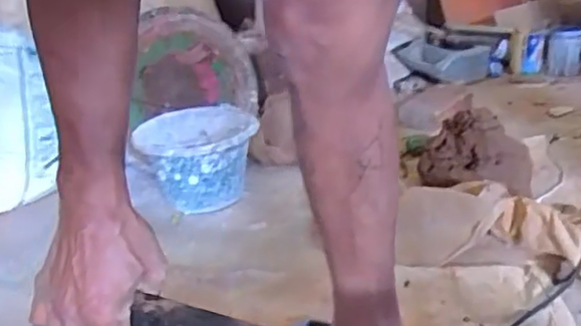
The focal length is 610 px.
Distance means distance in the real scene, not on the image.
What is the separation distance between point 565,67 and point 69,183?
1.742 meters

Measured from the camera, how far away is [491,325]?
840mm

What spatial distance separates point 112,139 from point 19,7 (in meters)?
1.291

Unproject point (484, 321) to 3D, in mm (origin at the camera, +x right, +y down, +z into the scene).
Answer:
(270, 221, 849)

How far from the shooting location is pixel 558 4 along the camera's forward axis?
2153mm

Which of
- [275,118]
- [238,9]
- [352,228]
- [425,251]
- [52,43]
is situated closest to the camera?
[52,43]

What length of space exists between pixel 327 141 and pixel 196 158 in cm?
58.5

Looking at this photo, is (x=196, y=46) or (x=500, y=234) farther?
(x=196, y=46)

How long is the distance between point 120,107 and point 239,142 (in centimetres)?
71.0

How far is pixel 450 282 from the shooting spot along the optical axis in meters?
0.922

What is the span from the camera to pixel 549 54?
1849mm

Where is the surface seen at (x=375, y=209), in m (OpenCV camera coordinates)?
(0.086, 0.047, 0.613)

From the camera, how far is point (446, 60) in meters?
1.792

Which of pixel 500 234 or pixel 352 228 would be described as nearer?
pixel 352 228

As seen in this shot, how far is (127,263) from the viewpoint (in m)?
0.459

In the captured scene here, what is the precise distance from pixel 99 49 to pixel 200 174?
722mm

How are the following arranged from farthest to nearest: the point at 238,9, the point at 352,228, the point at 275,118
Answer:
the point at 238,9 → the point at 275,118 → the point at 352,228

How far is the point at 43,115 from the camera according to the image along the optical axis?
4.238 ft

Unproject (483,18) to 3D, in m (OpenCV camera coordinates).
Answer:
(0.698, -0.523, 2.198)

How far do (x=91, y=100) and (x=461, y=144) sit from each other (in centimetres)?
82.1

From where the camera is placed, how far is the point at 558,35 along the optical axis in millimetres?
1818

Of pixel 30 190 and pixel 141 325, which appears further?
pixel 30 190

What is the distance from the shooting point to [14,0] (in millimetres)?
1547
